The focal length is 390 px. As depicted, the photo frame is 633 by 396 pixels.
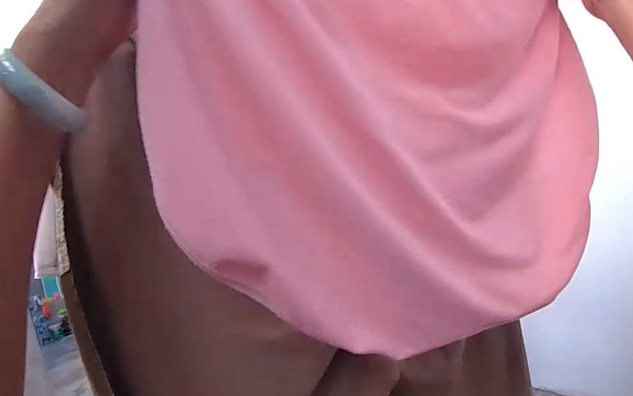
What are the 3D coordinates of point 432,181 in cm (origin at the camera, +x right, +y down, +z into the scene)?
(7.0, -1.1, 23.1)

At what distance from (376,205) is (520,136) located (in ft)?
0.438

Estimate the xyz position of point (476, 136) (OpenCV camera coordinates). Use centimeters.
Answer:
(10.3, -4.3, 24.4)

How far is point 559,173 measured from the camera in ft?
0.873

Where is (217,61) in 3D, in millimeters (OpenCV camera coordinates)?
(-51, -67, 182)

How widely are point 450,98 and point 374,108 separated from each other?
5.7 centimetres

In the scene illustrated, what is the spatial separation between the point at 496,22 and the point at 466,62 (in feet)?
0.146

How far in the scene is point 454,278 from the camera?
0.756 feet

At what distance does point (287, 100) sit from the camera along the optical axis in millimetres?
196

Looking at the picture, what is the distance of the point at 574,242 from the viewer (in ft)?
0.828

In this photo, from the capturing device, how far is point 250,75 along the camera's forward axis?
0.188 meters

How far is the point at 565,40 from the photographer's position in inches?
10.96

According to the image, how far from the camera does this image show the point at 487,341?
1.398 feet

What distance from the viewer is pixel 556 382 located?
649 millimetres

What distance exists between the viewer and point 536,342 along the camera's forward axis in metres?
0.696
